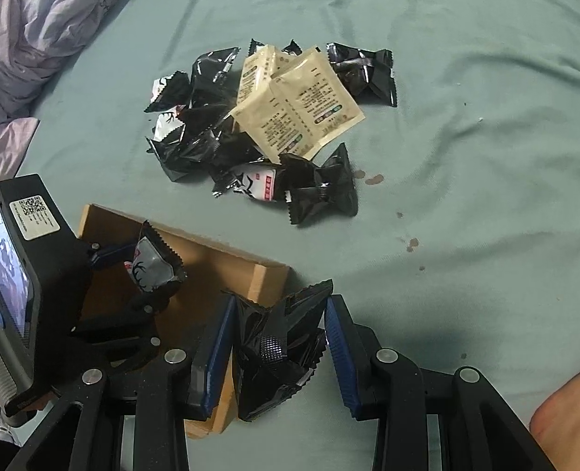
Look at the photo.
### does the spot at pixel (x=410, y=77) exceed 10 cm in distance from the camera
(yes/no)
yes

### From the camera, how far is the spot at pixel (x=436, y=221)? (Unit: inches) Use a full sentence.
The spot at pixel (x=436, y=221) appears at a camera distance of 8.0 in.

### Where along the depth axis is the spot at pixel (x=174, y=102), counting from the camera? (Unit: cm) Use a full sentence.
The depth of the spot at pixel (x=174, y=102) is 24.4 cm.

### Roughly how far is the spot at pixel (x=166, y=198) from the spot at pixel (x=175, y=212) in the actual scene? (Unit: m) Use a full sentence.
The actual distance between the spot at pixel (x=166, y=198) and the spot at pixel (x=175, y=212) is close to 0.019 m.

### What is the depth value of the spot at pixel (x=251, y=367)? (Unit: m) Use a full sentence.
Along the camera's viewing axis, the spot at pixel (x=251, y=367) is 0.102 m out.

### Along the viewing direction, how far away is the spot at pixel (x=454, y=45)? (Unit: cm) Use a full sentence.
From the viewpoint of this photo, the spot at pixel (x=454, y=45) is 20.3 cm away.

